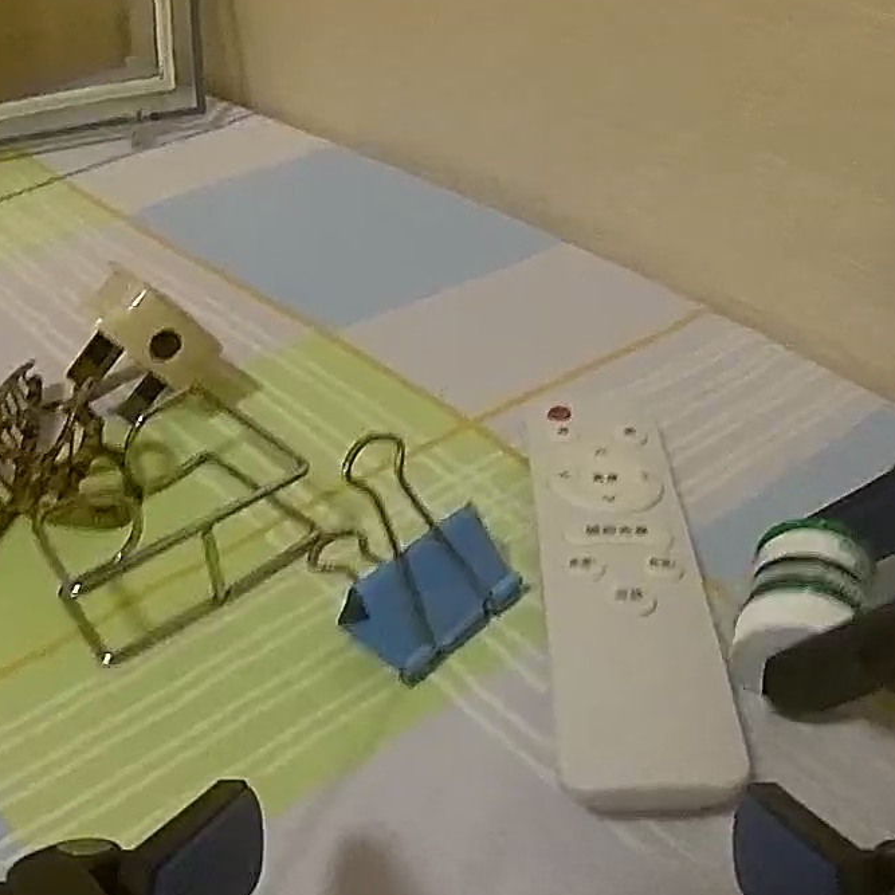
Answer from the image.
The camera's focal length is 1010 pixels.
Reading the photo row by row from the bottom, which of the beige clip at [161, 344] or the white remote would you reach first?
The white remote
Which piece, right or left, would the blue binder clip at [432, 599] land in if the picture were sliced top to bottom at a point between the blue binder clip at [432, 599] and the beige clip at [161, 344]?
Right
Which of the white remote or the beige clip at [161, 344] has the larger y coordinate if y increases upward in the image?
The beige clip
Would the left-right distance between the beige clip at [161, 344] and the white remote start shrinking if the beige clip at [161, 344] rolled toward the right of the picture?
Yes
Say the white remote is blown leftward. Does it drift toward the middle or the edge of the image?
The middle
